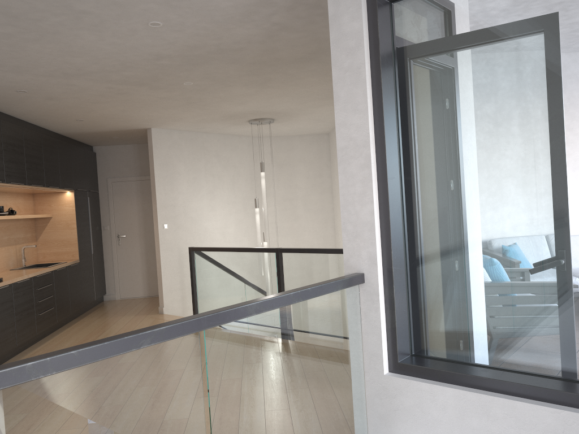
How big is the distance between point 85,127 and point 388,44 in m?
5.50

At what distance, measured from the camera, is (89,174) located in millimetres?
8291

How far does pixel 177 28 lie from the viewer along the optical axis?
11.1 feet

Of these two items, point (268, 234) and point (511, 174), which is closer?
point (511, 174)

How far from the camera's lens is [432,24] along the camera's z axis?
2.38 m

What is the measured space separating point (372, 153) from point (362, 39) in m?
0.56

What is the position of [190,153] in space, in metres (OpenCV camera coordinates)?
(-1.53, -0.98, 7.73)

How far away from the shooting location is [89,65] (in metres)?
4.08

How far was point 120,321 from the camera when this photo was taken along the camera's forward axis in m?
6.94

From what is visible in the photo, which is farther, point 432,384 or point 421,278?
point 421,278

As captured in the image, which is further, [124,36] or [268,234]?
[268,234]

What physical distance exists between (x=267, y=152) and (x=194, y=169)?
1638mm

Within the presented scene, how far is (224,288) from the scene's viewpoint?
241 inches

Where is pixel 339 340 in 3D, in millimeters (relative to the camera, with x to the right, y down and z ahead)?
(237, 584, 2371)

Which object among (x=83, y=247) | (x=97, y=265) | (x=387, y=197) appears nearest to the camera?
(x=387, y=197)

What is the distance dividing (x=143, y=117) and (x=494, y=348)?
17.4 feet

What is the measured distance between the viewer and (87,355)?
142cm

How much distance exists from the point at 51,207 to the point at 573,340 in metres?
7.23

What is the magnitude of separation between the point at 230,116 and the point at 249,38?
10.1 feet

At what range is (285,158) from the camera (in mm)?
8962

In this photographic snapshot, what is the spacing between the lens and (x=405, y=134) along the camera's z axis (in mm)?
2501

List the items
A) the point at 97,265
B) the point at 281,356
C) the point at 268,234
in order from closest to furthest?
1. the point at 281,356
2. the point at 268,234
3. the point at 97,265

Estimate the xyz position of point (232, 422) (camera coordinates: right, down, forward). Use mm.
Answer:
(-211, 759, 1847)
